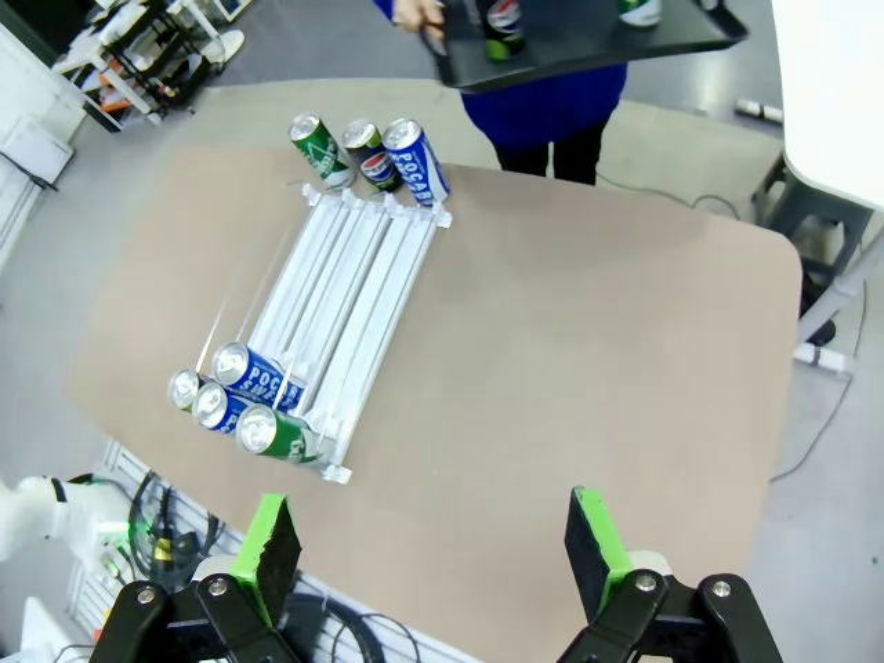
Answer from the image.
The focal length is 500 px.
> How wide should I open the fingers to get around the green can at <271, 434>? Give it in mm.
45mm
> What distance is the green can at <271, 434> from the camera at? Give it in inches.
About 18.9in.
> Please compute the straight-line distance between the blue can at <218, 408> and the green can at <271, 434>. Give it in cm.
It's about 8.1cm.
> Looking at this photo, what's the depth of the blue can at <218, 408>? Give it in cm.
Estimated at 51.1cm.
